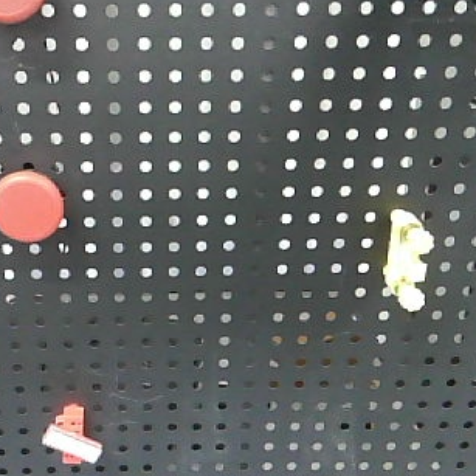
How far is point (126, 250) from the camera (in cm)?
43.5
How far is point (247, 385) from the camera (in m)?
0.477
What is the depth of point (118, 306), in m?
0.451
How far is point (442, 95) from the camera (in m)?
0.403
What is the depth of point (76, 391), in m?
0.476
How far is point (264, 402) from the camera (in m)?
0.481
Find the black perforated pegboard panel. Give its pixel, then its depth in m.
(2, 281), 0.439 m
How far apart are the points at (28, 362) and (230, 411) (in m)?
0.130
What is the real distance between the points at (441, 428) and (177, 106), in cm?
27.2
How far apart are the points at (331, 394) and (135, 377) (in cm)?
12.3
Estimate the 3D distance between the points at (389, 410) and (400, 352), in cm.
4.1
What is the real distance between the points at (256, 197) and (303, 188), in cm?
2.6
